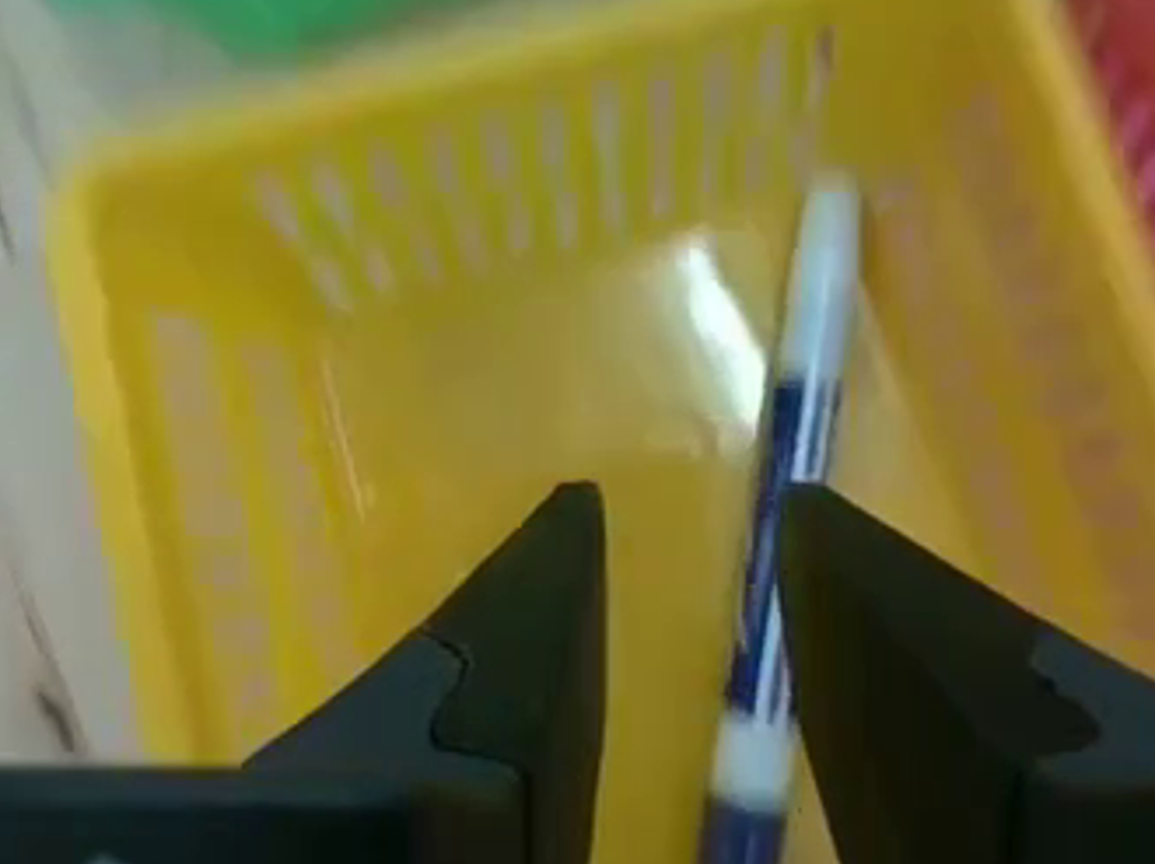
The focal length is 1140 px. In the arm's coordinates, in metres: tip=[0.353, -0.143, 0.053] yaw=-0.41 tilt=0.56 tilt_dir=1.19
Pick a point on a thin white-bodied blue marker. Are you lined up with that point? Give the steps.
Thin white-bodied blue marker: pixel (796, 432)
Spot straight below the gripper: (658, 533)
Gap right in the image ≈ 0.019 m
Gap up in the image ≈ 0.014 m
Image right, in the arm's axes = (cos(yaw), sin(yaw)) = (cos(-0.41), sin(-0.41)) = (0.917, -0.399)
Image up, in the arm's axes = (-sin(yaw), cos(yaw)) = (0.399, 0.917)
Move = gap right * image right + gap up * image up = 0.019 * (0.917, -0.399) + 0.014 * (0.399, 0.917) = (0.023, 0.005) m
New position = tip + move = (0.353, -0.143) + (0.023, 0.005) = (0.376, -0.138) m
Length of the move = sqrt(0.023^2 + 0.005^2) = 0.024 m
Lined up (within 0.02 m)? 0.024 >= 0.02, so no
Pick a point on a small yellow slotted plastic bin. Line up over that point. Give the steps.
Small yellow slotted plastic bin: pixel (649, 355)
Spot straight below the gripper: (658, 533)
Gap right in the image ≈ -0.002 m
Gap up in the image ≈ 0.027 m
Image right, in the arm's axes = (cos(yaw), sin(yaw)) = (cos(-0.41), sin(-0.41)) = (0.917, -0.399)
Image up, in the arm's axes = (-sin(yaw), cos(yaw)) = (0.399, 0.917)
Move = gap right * image right + gap up * image up = -0.002 * (0.917, -0.399) + 0.027 * (0.399, 0.917) = (0.009, 0.026) m
New position = tip + move = (0.353, -0.143) + (0.009, 0.026) = (0.362, -0.117) m
Length of the move = sqrt(0.009^2 + 0.026^2) = 0.028 m
Lined up to begin with (within 0.02 m)? 0.028 >= 0.02, so no
